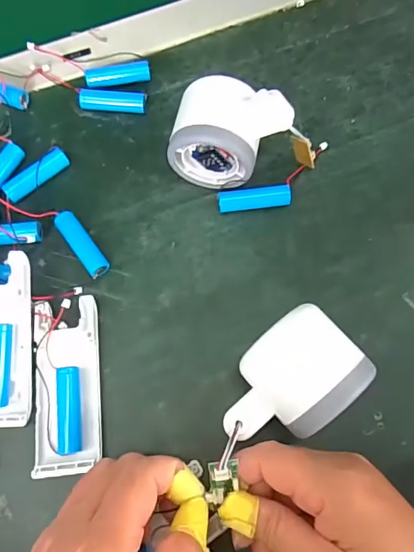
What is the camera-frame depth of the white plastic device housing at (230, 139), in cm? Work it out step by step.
Edge pixels: (241, 80), (209, 189)
Physical size parallel to the image plane ≈ 7.7 cm
Size in pixels = √((241 - 209)² + (189 - 80)²) = 114 px
Focal length ≈ 440 px
Distance = focal length · physical size / size in pixels = 440 · 7.7 / 114 = 29.7 cm
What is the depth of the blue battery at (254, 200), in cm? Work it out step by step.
Edge pixels: (218, 203), (291, 194)
Physical size parallel to the image plane ≈ 5.3 cm
Size in pixels = √((291 - 218)² + (203 - 194)²) = 74 px
Distance = focal length · physical size / size in pixels = 440 · 5.3 / 74 = 31.5 cm
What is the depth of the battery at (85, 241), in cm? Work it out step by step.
Edge pixels: (59, 212), (103, 274)
Physical size parallel to the image plane ≈ 5.3 cm
Size in pixels = √((103 - 59)² + (274 - 212)²) = 76 px
Distance = focal length · physical size / size in pixels = 440 · 5.3 / 76 = 30.7 cm
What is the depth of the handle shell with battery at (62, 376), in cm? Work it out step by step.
Edge pixels: (79, 296), (79, 474)
Physical size parallel to the image plane ≈ 11.1 cm
Size in pixels = 474 - 296 = 178 px
Distance = focal length · physical size / size in pixels = 440 · 11.1 / 178 = 27.4 cm
